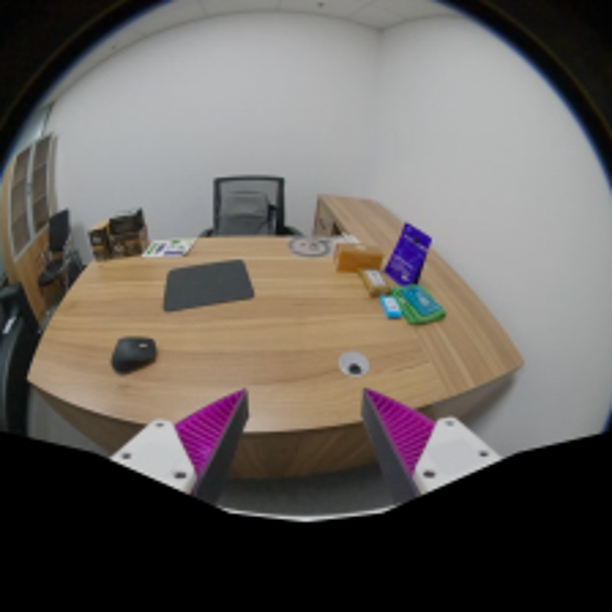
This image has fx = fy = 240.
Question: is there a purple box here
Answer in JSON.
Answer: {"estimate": true}

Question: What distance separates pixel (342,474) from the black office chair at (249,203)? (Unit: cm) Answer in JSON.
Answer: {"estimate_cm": 147.1}

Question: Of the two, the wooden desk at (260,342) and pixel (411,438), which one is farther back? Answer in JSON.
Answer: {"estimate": "wooden desk at (260,342)"}

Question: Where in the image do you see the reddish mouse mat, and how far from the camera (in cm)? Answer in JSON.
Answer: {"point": null, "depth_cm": null}

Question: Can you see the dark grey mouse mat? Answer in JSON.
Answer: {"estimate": true}

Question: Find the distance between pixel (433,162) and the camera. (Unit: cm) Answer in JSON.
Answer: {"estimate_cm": 100.8}

